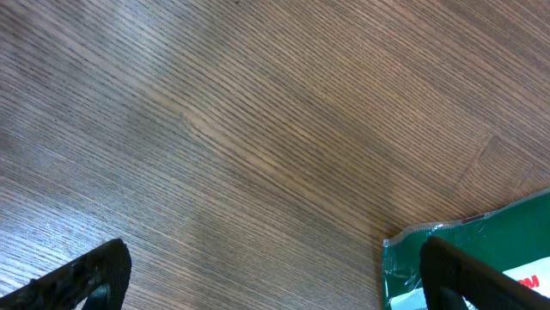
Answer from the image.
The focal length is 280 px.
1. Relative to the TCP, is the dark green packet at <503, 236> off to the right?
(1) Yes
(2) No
1
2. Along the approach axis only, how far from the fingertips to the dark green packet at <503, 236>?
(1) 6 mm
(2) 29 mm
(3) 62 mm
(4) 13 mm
3
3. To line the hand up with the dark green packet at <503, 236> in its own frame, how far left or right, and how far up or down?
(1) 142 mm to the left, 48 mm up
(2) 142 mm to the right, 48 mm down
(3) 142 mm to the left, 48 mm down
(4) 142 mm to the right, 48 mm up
2
